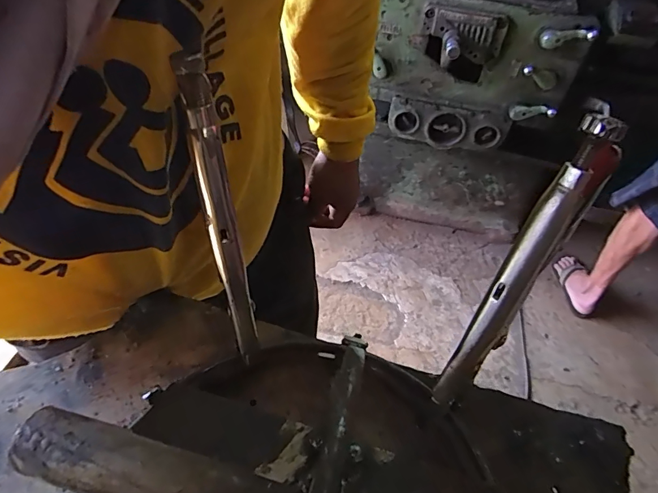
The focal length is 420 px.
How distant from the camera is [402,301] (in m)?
1.341

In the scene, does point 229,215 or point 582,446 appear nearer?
point 229,215

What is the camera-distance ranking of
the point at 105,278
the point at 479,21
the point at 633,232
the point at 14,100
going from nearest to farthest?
the point at 14,100 → the point at 105,278 → the point at 479,21 → the point at 633,232

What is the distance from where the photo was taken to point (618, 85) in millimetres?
1088

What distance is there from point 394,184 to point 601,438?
132.5 centimetres

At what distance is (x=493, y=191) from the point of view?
147.6 cm

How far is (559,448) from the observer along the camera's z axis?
267 millimetres

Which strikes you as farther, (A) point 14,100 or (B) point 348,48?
(B) point 348,48

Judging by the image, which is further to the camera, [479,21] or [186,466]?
[479,21]

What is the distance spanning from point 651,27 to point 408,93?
583 millimetres

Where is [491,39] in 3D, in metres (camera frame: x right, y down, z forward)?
(0.401, -0.512, 1.038)

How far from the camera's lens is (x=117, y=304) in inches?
11.21

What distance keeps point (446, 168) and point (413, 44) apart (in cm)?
48.2

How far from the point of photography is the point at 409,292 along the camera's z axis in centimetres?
137.3

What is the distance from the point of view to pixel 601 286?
4.185ft

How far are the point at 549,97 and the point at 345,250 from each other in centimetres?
75.5

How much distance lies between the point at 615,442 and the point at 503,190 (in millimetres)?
1307

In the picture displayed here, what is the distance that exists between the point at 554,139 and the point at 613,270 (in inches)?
16.55

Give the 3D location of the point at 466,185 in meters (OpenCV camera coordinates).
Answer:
(0.488, -0.217, 1.492)

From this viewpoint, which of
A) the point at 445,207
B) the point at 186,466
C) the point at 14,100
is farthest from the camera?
the point at 445,207

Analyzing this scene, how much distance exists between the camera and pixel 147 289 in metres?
0.288

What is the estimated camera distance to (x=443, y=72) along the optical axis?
44.73 inches

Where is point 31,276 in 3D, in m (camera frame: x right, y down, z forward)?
(-0.158, 0.016, 0.227)
